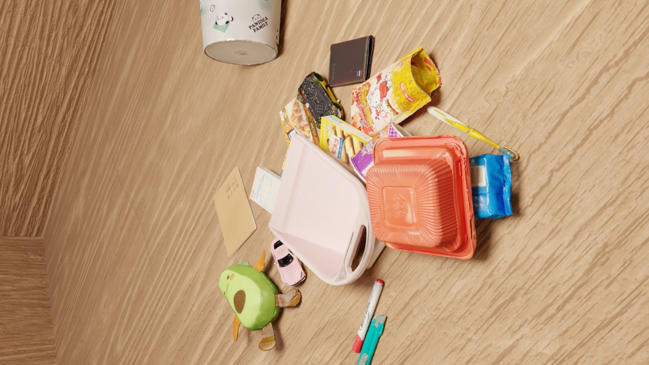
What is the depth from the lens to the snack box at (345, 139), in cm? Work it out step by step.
Opposite edges: (321, 117), (366, 143)
True span across the line of sight: about 10.3 cm
Apparent span = sqrt((366 - 321)^2 + (143 - 117)^2) = 52 px
Focal length: about 470 px
Depth = focal length * true span / apparent span = 470 * 10.3 / 52 = 93.1 cm
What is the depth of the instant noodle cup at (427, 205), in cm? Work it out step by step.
Opposite edges: (422, 136), (422, 253)
True span across the line of sight: about 17.3 cm
Apparent span = 253 - 136 = 117 px
Depth = focal length * true span / apparent span = 470 * 17.3 / 117 = 69.5 cm
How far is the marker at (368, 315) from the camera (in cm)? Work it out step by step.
Opposite edges: (380, 279), (355, 352)
True span across the line of sight: about 14.3 cm
Apparent span = sqrt((380 - 355)^2 + (352 - 279)^2) = 77 px
Depth = focal length * true span / apparent span = 470 * 14.3 / 77 = 87.3 cm
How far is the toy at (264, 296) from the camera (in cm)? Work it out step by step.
Opposite edges: (264, 251), (264, 350)
True span across the line of sight: about 22.9 cm
Apparent span = 350 - 251 = 99 px
Depth = focal length * true span / apparent span = 470 * 22.9 / 99 = 108.7 cm
